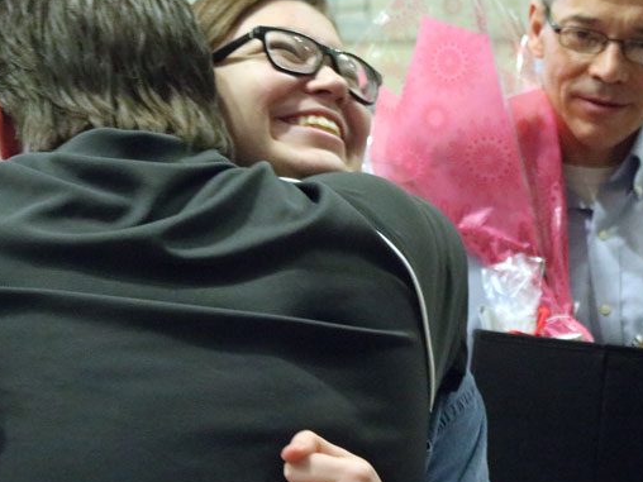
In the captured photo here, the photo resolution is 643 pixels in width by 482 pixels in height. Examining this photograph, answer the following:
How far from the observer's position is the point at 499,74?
7.15 ft

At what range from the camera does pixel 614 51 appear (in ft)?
6.73

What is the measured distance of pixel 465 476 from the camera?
1245 mm

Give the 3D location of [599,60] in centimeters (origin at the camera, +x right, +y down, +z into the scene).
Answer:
(43, -28, 206)

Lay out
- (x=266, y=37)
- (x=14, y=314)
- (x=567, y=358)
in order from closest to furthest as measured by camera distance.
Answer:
(x=14, y=314)
(x=266, y=37)
(x=567, y=358)

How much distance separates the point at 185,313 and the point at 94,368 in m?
0.08

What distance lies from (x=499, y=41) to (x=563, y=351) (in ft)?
2.14

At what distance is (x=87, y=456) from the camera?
0.97m

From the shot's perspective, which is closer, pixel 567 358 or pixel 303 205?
pixel 303 205

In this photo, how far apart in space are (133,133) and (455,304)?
32 centimetres

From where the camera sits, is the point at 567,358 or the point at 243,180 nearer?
the point at 243,180

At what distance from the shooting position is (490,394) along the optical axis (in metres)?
1.87

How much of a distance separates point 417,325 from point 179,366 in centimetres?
21

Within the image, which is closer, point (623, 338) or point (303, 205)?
point (303, 205)

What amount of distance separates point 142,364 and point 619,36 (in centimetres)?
129

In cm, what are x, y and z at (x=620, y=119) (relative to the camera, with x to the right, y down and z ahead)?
(47, -19, 210)

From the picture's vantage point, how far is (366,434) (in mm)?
1041

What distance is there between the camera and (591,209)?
7.17 feet

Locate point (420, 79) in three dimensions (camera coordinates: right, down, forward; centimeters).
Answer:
(16, -26, 211)

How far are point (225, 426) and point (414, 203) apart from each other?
0.89ft

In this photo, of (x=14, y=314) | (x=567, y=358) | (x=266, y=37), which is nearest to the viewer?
(x=14, y=314)

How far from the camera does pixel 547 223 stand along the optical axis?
212cm

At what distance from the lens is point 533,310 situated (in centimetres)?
203
